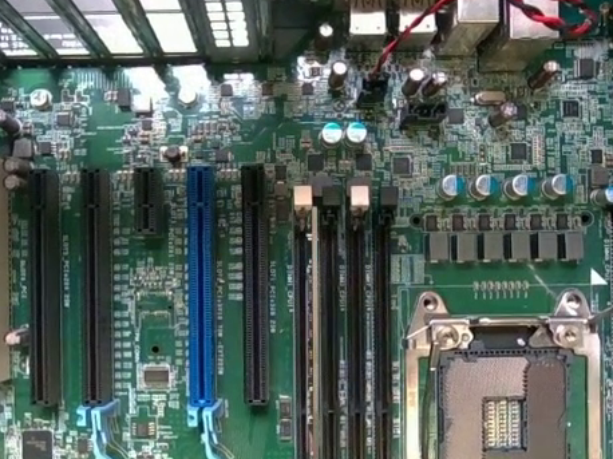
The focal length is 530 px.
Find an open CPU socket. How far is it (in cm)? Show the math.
Pixel: (506, 415)
Edges: (405, 417), (600, 413)
Size in the image = √((600 − 405)² + (417 − 413)²) = 195 px
Physical size ≈ 7.7 cm
Depth = focal length × physical size ÷ size in the image = 530 × 7.7 ÷ 195 = 20.9 cm
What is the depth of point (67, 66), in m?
0.208
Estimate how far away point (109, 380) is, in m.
0.202
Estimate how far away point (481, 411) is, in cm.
20.3
